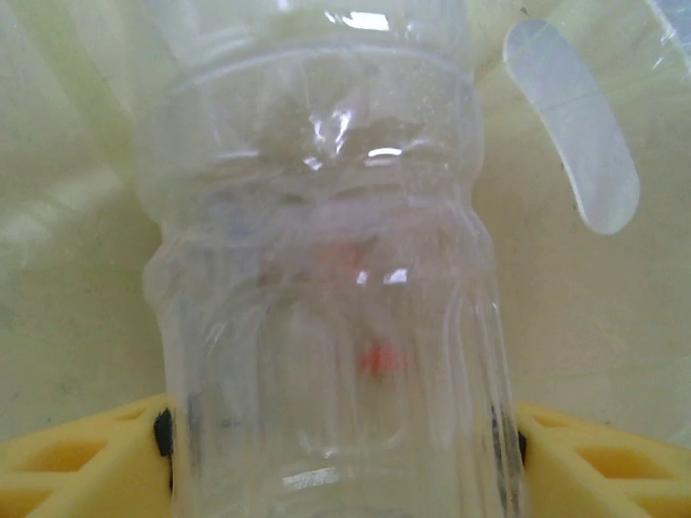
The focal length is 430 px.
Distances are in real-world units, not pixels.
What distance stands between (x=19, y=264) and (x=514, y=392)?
0.23 meters

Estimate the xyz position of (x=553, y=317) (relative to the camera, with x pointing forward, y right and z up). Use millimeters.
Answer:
(182, 93, -24)

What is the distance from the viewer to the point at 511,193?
204 mm

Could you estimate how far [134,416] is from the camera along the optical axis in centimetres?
8.0

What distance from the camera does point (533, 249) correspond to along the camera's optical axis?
0.20m

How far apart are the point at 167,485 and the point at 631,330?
15.1cm

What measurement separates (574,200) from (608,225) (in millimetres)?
18

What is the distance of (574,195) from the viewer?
0.556ft

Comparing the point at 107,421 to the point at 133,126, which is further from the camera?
the point at 133,126

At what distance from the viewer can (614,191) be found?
0.497 feet

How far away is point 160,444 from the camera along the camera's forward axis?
78 millimetres

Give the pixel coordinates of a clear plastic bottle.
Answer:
[324,270]

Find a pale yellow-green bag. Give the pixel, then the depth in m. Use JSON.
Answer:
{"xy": [65, 216], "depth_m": 0.212}

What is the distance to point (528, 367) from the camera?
0.620 feet

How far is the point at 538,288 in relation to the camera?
194mm

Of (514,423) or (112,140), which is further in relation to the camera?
(112,140)

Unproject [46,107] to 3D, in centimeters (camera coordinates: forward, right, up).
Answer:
(17.8, -12.4, 6.6)

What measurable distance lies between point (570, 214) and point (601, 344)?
54 mm

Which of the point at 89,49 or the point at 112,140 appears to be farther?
the point at 112,140
